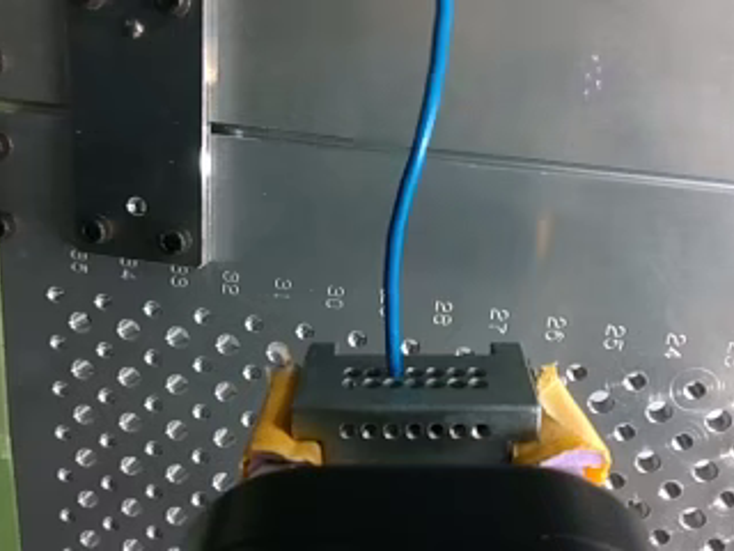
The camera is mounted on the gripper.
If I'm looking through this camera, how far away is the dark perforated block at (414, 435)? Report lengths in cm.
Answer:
Around 11.3 cm
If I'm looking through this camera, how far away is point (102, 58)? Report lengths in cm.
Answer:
Around 24.3 cm
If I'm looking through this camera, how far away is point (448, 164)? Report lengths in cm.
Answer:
Around 23.2 cm
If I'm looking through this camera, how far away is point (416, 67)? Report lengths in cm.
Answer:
Around 22.6 cm
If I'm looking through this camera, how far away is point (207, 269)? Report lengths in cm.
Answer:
Around 26.1 cm
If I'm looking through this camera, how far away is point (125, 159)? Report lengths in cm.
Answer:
Around 25.1 cm
